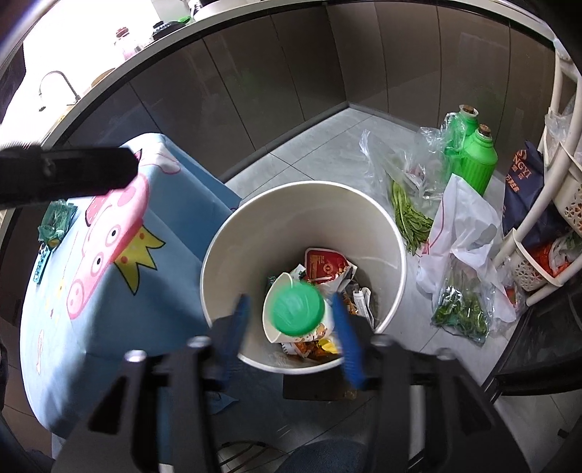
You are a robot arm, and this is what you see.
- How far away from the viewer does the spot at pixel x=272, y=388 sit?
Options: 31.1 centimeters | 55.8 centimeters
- 55.8 centimeters
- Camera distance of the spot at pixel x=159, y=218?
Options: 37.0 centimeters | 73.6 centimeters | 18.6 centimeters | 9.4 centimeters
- 18.6 centimeters
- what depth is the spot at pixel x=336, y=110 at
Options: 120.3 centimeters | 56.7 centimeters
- 120.3 centimeters
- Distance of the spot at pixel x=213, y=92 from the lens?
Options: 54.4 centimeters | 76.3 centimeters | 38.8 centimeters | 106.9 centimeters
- 76.3 centimeters
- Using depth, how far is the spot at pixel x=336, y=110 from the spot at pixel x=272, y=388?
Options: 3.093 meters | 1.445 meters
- 1.445 meters
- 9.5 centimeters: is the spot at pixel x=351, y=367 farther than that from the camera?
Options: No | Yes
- No
